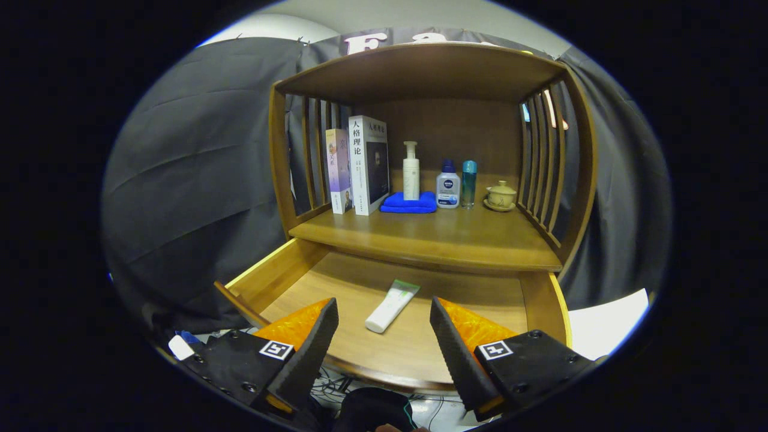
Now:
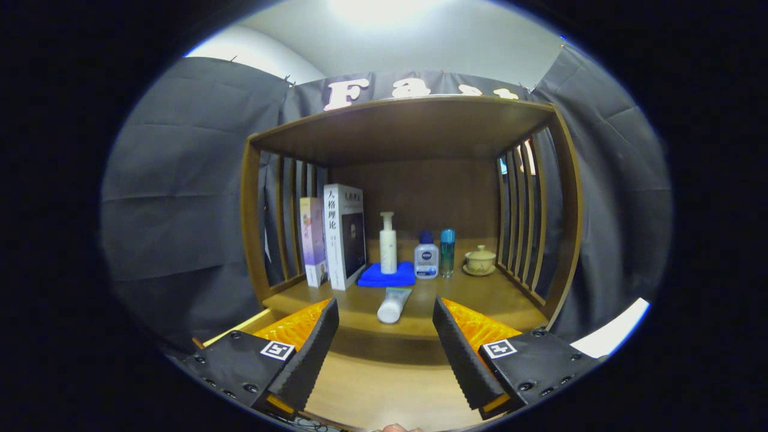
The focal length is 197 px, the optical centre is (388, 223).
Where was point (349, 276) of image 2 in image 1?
[373, 202]
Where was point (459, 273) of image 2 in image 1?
[480, 206]
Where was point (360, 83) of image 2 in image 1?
[378, 37]
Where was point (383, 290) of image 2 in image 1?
[404, 216]
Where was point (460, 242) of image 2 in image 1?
[482, 176]
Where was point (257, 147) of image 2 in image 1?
[282, 91]
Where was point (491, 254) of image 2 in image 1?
[511, 190]
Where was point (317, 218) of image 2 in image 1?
[342, 147]
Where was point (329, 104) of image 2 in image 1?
[348, 54]
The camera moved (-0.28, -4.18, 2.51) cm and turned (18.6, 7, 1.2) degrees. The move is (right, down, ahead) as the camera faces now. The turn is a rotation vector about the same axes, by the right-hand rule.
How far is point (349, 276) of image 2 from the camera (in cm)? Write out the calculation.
In image 1: (373, 202)
Lens distortion: too large to triangulate
Estimated depth ≈ 43.7 cm
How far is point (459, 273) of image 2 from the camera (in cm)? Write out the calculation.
In image 1: (480, 206)
Lens distortion: too large to triangulate
Estimated depth ≈ 49.1 cm
